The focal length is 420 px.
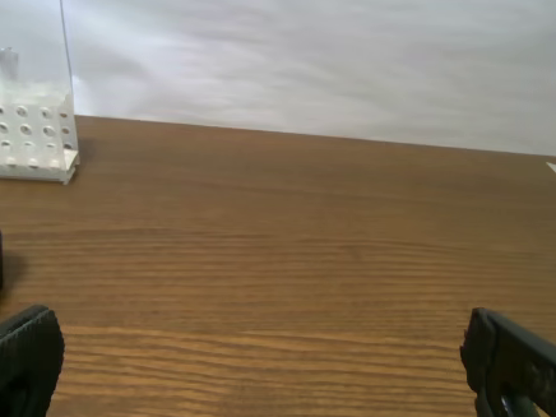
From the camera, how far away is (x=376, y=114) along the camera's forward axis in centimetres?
63.0

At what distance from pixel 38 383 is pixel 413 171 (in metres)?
0.555

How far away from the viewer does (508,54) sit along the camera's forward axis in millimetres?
591

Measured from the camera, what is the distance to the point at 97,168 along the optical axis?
0.474 meters

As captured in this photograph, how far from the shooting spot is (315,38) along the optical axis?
1.841 ft

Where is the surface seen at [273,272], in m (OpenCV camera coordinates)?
(-0.004, 0.056, 0.369)

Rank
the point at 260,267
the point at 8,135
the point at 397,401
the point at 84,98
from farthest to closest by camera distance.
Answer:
the point at 84,98 → the point at 8,135 → the point at 260,267 → the point at 397,401

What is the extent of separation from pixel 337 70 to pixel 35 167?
0.405 meters

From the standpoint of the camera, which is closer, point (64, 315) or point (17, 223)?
point (64, 315)

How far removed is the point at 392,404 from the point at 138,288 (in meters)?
0.205

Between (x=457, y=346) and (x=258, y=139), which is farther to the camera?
(x=258, y=139)

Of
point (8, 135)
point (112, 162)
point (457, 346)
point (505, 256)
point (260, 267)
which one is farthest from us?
point (112, 162)

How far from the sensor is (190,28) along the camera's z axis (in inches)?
21.41

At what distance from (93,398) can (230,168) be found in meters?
0.315

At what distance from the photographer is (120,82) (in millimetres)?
574

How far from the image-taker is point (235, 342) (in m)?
0.301

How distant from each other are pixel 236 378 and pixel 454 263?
10.00 inches

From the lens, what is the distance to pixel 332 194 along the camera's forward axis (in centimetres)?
49.6

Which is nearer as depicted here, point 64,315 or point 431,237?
point 64,315

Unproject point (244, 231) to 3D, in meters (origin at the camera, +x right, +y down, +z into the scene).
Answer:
(-0.034, 0.023, 0.413)

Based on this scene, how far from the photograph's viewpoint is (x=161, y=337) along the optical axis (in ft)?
0.967

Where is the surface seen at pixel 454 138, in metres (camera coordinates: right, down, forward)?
(0.278, -0.111, 0.664)

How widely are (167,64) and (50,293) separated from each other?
368 millimetres
